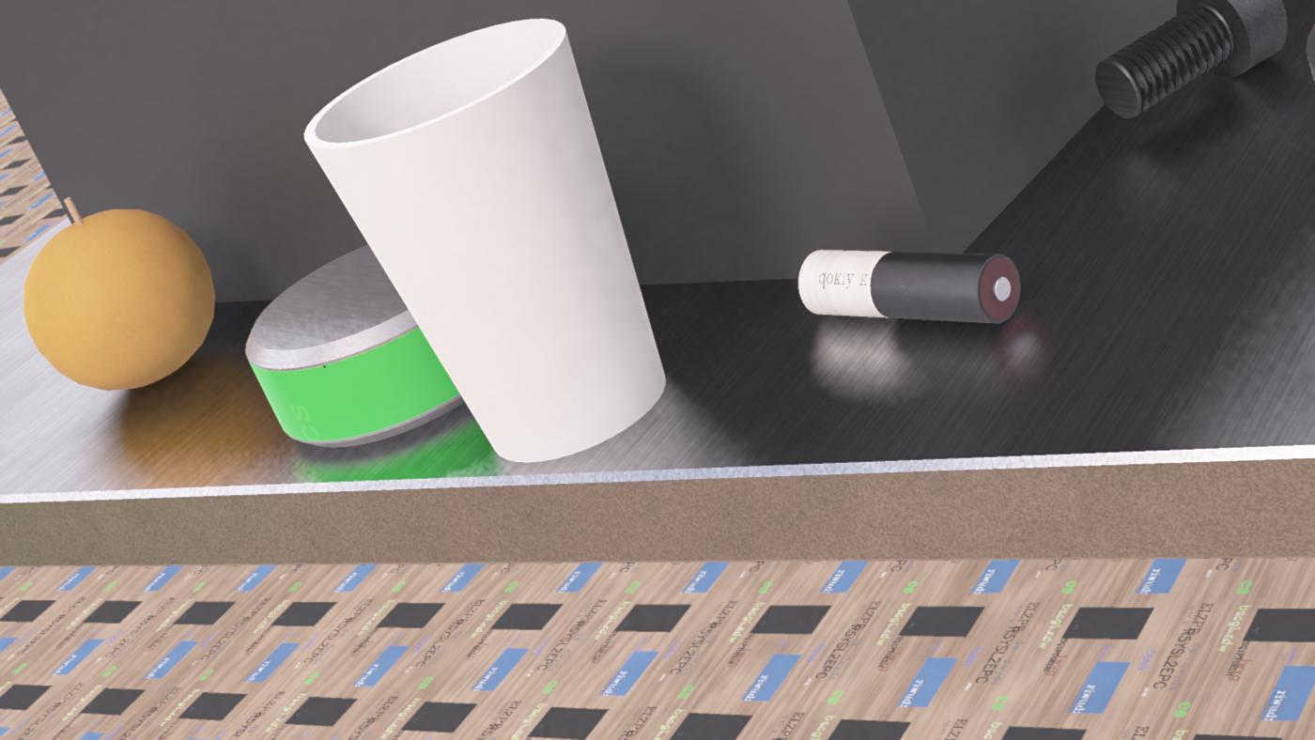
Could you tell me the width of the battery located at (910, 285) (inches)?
The real-world width of the battery located at (910, 285) is close to 0.7 in.
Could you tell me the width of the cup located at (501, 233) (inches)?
The real-world width of the cup located at (501, 233) is close to 2.5 in.
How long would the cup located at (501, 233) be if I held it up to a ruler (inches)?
The span of the cup located at (501, 233) along its longest direction is 4.8 in.
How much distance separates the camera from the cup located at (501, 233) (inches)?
The estimated depth of the cup located at (501, 233) from the camera is 23.3 in.
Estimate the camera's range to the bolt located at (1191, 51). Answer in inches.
The estimated depth of the bolt located at (1191, 51) from the camera is 26.4 in.
